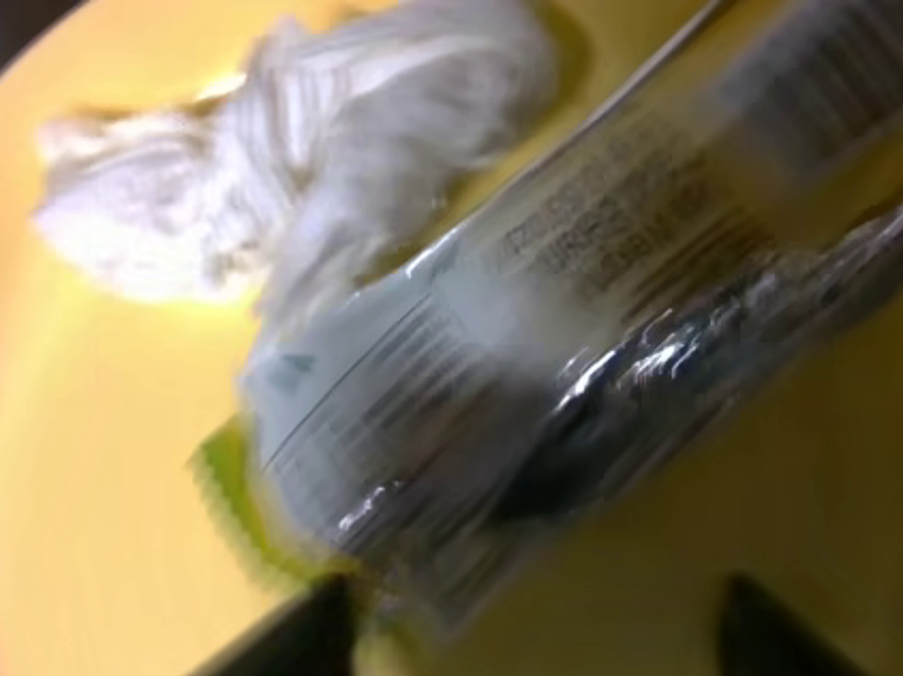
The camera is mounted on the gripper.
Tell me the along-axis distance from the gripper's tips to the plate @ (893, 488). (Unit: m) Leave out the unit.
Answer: 0.006
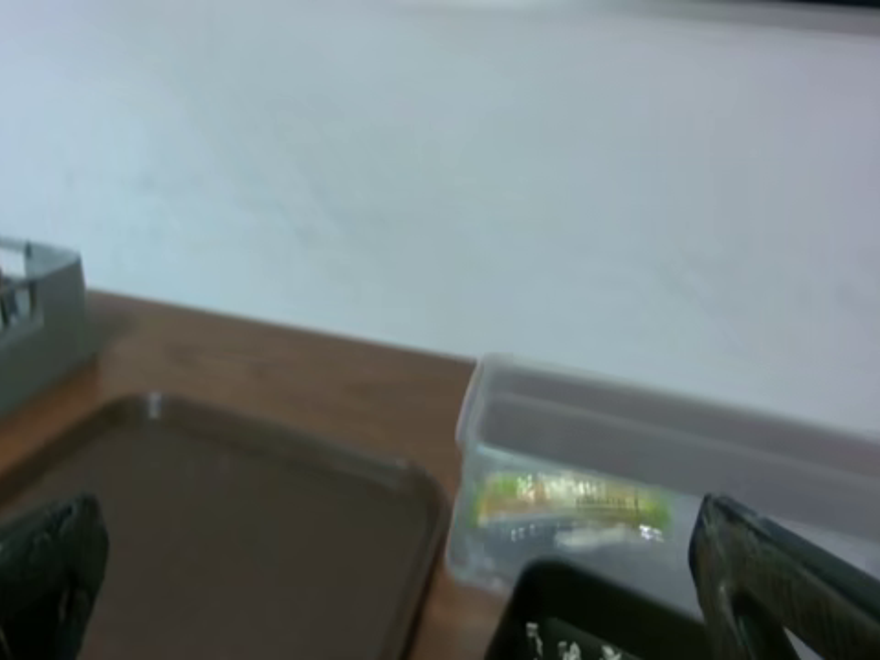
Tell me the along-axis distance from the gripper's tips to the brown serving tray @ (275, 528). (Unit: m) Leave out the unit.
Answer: 0.242
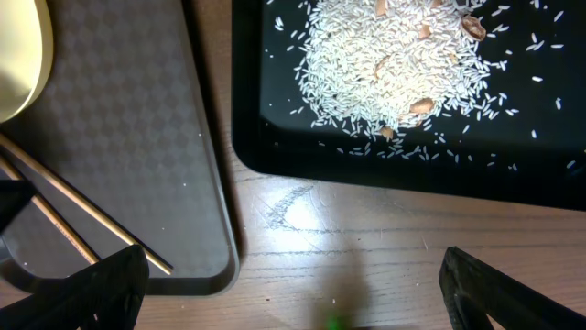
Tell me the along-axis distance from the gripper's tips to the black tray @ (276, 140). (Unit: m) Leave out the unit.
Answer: 0.164
